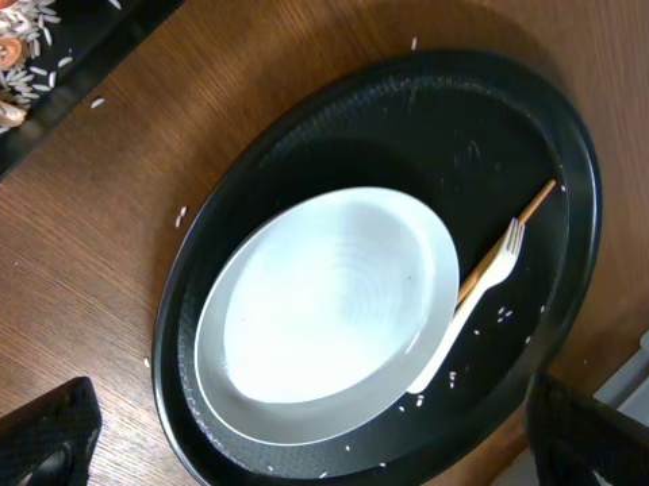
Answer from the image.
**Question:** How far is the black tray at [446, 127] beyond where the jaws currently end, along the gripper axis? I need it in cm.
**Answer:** 21 centimetres

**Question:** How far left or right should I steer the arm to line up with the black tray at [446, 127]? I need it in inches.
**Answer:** 3 inches to the right

